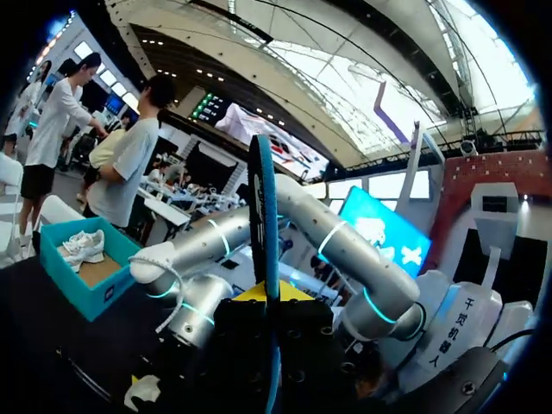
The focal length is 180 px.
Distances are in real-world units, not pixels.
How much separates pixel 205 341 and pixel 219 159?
269.41 inches

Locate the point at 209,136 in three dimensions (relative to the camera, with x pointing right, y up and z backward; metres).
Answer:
(-2.541, 2.910, -6.388)

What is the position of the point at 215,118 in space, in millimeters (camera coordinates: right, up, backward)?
(-2319, 3638, -6245)

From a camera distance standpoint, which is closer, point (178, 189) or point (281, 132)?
point (178, 189)

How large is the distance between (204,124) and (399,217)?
7188 millimetres

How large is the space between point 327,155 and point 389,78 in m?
3.713

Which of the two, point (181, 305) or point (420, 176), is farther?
point (420, 176)

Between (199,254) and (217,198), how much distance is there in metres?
3.312

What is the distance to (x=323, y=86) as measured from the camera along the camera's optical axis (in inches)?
190.18

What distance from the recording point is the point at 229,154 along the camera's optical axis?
6549 millimetres

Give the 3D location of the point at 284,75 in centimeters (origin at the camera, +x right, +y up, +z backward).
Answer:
(34.6, 475.5, -509.8)

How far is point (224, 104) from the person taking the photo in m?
6.184

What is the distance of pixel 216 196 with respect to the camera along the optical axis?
11.613 ft

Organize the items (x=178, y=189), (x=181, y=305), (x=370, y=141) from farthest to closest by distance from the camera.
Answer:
(x=370, y=141) > (x=178, y=189) > (x=181, y=305)

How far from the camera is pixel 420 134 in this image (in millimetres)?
1709

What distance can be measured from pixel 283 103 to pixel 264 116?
3.299 ft

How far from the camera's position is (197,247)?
0.377 meters

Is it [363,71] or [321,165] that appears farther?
[321,165]

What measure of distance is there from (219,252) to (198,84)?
8057mm

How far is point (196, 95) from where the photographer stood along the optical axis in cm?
594.0

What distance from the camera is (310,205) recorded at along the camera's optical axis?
434mm

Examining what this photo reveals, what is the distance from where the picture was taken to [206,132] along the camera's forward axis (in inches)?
250.01

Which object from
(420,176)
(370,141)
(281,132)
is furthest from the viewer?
(281,132)
